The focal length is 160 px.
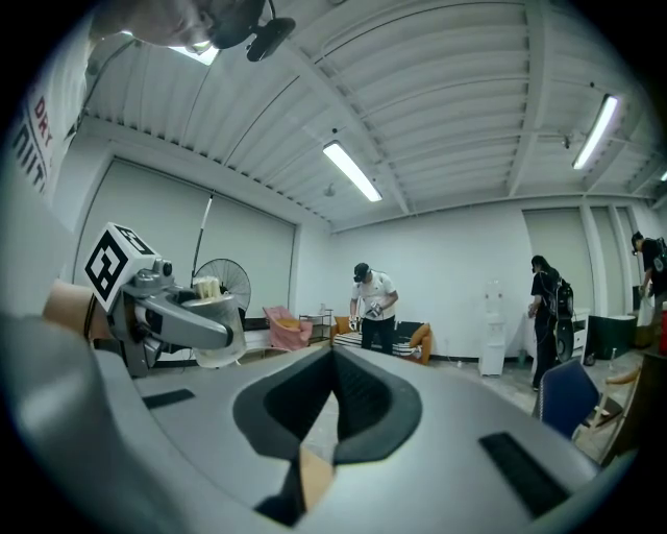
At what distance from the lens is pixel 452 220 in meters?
2.529

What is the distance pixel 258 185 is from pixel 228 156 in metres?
0.745

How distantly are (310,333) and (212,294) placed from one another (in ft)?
8.849

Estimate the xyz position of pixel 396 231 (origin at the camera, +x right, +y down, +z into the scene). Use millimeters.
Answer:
(1285, -775, 3185)

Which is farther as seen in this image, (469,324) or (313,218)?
(313,218)

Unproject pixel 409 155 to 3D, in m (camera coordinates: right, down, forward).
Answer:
(0.965, -1.479, 1.719)

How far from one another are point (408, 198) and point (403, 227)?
609mm

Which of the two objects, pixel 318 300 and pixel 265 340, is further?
pixel 318 300

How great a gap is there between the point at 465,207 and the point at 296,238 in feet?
11.542

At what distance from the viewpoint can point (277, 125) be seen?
1.398 metres

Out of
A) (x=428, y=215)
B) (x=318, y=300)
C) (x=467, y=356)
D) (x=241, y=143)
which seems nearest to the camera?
(x=241, y=143)

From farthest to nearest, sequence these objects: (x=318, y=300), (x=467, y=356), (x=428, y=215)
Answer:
(x=318, y=300)
(x=428, y=215)
(x=467, y=356)

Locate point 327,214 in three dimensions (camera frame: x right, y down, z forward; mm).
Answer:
(-203, -1264, 3629)

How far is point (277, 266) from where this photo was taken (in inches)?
119.74

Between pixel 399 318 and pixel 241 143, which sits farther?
pixel 399 318

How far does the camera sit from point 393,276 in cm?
306.6

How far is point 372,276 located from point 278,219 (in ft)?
7.635

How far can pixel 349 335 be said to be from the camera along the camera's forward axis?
2825 mm

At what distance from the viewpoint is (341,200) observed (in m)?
3.027

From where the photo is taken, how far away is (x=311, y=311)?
3.371 metres

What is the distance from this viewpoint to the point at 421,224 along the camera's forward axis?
9.480ft

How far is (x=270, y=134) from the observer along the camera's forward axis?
59.10 inches

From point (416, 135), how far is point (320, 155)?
1274mm
